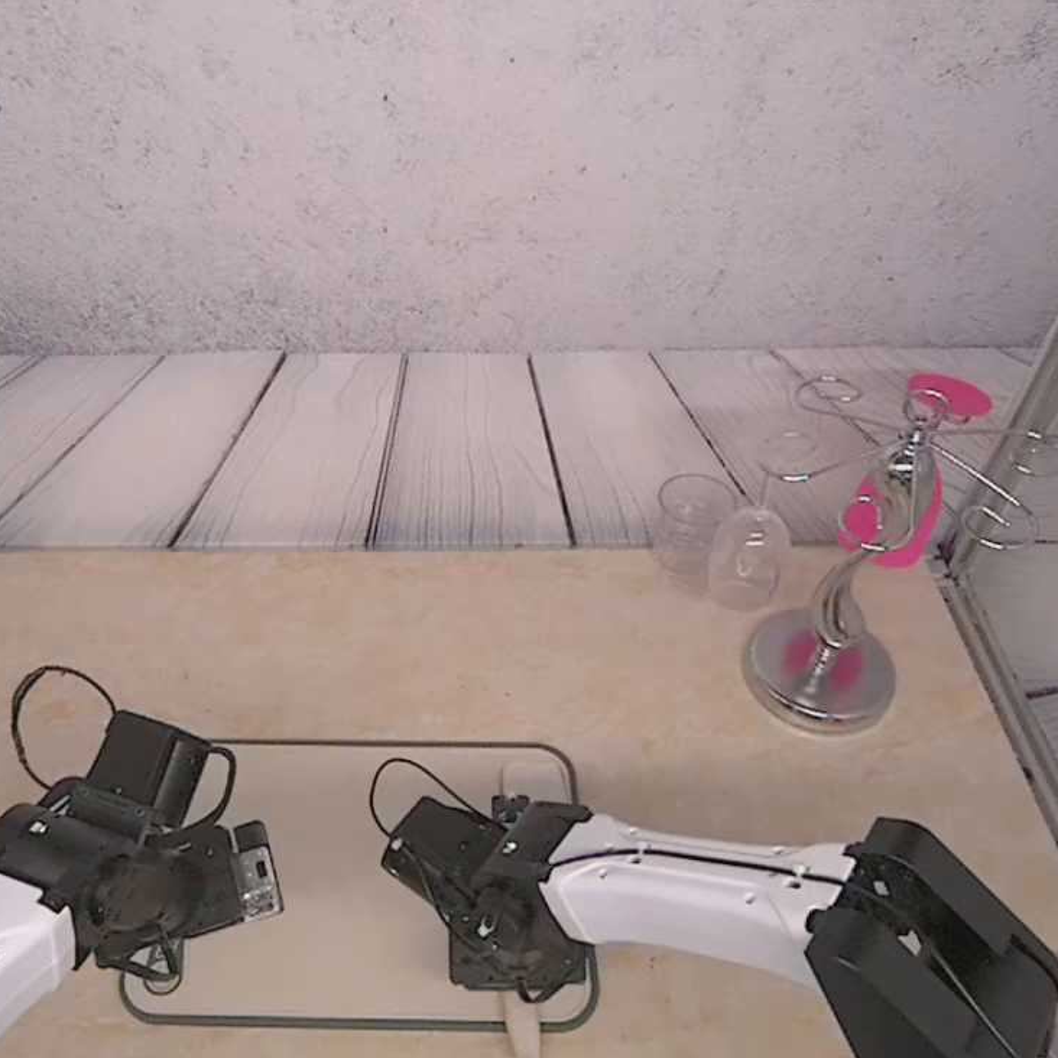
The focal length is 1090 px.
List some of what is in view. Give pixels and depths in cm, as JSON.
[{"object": "white ceramic knife", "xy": [525, 1022], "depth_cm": 86.6}, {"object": "chrome pink glass holder stand", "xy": [804, 671], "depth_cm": 111.8}, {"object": "clear wine glass", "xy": [747, 551], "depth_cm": 103.7}, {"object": "clear drinking glass", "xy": [685, 505], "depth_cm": 121.9}]
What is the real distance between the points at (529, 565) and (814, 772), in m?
0.377
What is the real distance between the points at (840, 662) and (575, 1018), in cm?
46.7
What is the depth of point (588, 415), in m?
1.140
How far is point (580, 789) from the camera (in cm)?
103.1
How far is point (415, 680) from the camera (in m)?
1.123
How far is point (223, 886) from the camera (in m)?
0.736
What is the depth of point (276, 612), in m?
1.196
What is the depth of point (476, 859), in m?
0.728
